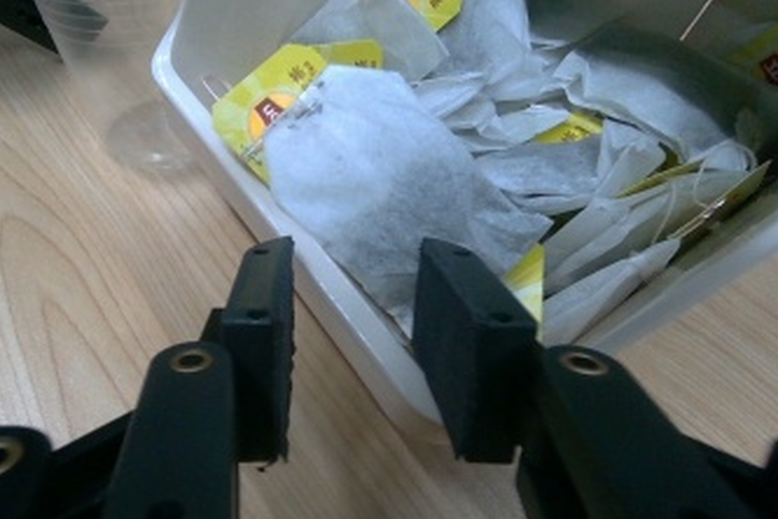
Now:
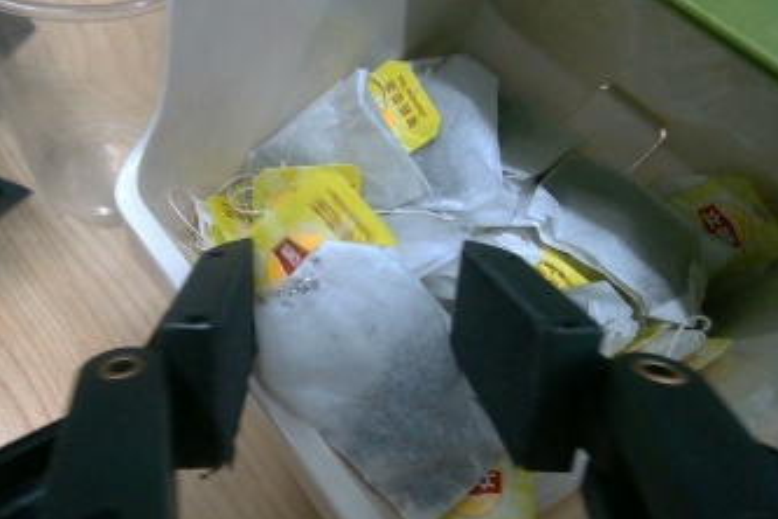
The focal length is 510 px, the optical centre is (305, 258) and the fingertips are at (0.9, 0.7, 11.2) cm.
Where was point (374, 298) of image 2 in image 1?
[378, 120]
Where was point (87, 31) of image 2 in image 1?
out of view
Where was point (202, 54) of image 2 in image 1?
out of view
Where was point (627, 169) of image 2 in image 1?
[679, 37]
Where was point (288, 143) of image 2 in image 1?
[314, 30]
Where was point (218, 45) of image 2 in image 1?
out of view
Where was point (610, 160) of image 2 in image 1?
[661, 30]
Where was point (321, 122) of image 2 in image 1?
[342, 4]
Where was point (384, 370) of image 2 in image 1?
[386, 189]
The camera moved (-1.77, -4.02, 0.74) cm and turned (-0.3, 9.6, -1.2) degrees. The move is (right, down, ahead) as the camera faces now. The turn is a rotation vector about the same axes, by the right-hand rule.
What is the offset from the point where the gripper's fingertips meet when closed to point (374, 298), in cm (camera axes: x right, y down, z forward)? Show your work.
Match in image 1: (378, 120)
Lens distortion: small
Without the rotation = (378, 120) rotated by (0.3, -9.6, 1.2) degrees = (295, 119)
Disparity in y = 119 - 298 = -179 px
Pixels from centre = 119 - 258 = -139 px
Depth = (focal length · move down - pixels from centre · move ahead) / disparity = (510 · (-4.02) - (-139) · 0.74) / (-179) = (-2050.2 - (-102.86)) / (-179) = -1947.34 / (-179) = 10.9 cm
Right of the camera = (x - centre x) · depth / focal length = (374 - 305) · 10.9 / 510 = 1.5 cm
Down from the camera = (y - centre y) · depth / focal length = (298 - 258) · 10.9 / 510 = 0.9 cm
Offset = (right, down, depth) - fingertips = (1.5, 0.9, 10.9) - (0.9, 0.7, 11.2) = (0.6, 0.2, -0.3) cm
Between the fingers? yes
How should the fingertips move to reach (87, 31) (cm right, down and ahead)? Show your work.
Match in image 1: out of view, so can't triangulate
Depth ≈ 11.3 cm
Right of the camera = (x - centre x) · depth / focal length = (87 - 305) · 11.3 / 510 = -4.8 cm
Down from the camera = (y - centre y) · depth / focal length = (31 - 258) · 11.3 / 510 = -5.0 cm
Offset = (right, down, depth) - fingertips = (-4.8, -5.0, 11.3) - (0.9, 0.7, 11.2) = (-5.7, -5.7, 0.1) cm
Between the fingers? no
